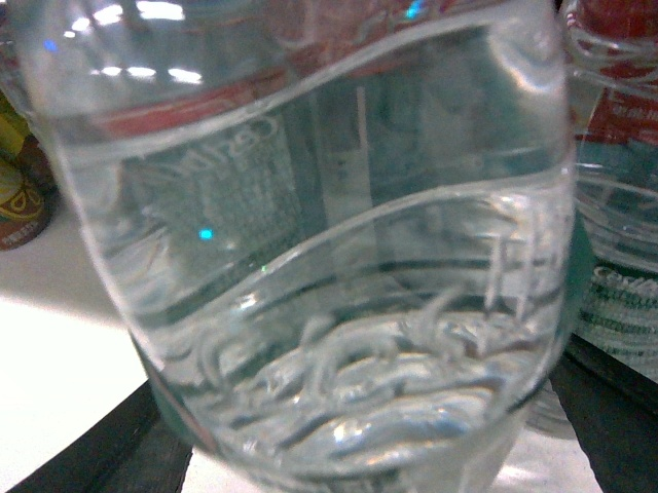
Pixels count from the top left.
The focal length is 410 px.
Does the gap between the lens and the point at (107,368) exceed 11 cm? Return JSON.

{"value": true}

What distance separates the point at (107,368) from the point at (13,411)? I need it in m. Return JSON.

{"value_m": 0.053}

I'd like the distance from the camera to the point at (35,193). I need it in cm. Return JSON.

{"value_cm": 32.6}

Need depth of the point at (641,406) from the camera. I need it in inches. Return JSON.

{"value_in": 2.7}

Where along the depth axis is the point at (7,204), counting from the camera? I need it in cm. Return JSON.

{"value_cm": 30.4}

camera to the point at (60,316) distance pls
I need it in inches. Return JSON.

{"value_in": 10.6}

